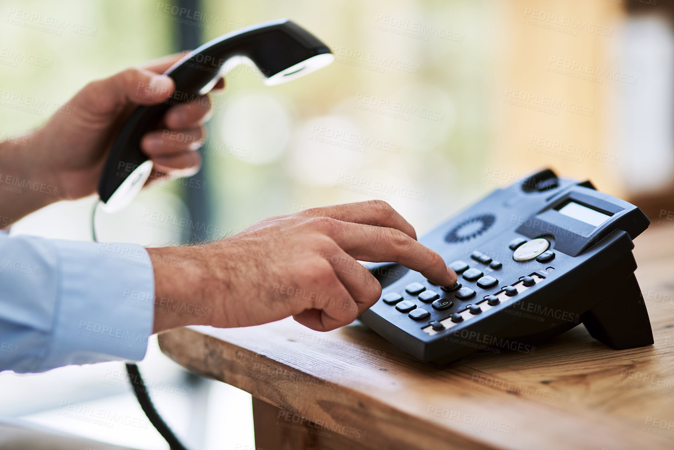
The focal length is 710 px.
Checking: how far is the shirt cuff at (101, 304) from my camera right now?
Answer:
Its depth is about 49.2 cm.
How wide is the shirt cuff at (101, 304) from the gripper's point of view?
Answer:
About 6.7 cm across.
